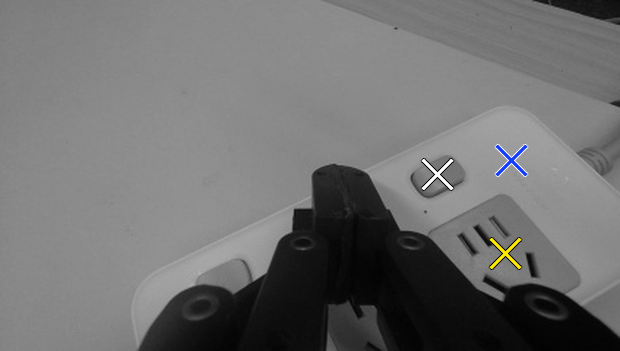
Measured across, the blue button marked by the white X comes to 1.1 centimeters.
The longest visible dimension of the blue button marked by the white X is 1.8 centimeters.
